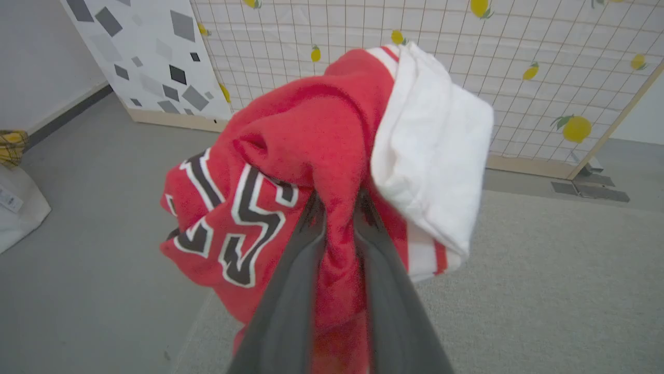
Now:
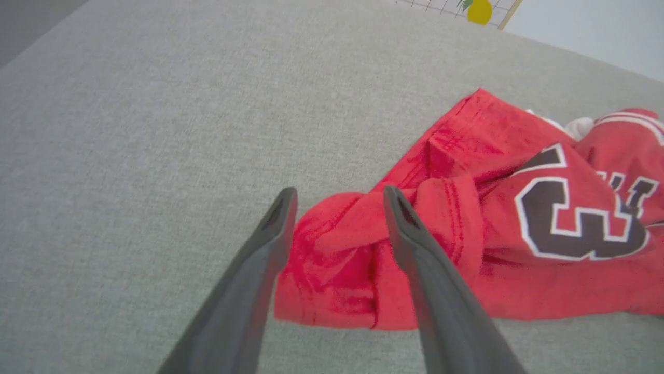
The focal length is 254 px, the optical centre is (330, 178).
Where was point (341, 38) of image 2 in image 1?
[507, 306]
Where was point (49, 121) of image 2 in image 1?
out of view
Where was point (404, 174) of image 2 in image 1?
out of view
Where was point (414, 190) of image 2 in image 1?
out of view
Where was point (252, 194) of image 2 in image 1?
out of view
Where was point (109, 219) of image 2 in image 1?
out of view
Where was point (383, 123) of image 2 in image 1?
out of view
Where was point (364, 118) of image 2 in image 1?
out of view
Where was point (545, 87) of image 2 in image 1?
out of view
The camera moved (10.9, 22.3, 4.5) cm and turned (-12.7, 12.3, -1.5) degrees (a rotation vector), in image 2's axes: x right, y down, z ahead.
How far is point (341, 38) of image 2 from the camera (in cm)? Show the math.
In image 1: (507, 306)
Lens distortion: small
With the camera's turn undone = (507, 306) rotated by (12.7, -12.3, 1.5) degrees = (424, 235)
Disparity in y = 235 − 38 = 197 px
Pixels from centre = 235 − 178 = 57 px
Depth = (focal length × move down − pixels from centre × move ahead) ÷ disparity = (254 × 22.3 − 57 × 4.5) ÷ 197 = (5664.2 − 256.5) ÷ 197 = 5407.7 ÷ 197 = 27.5 cm
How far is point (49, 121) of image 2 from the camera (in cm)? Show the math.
In image 1: out of view, so can't triangulate
Depth ≈ 17.8 cm
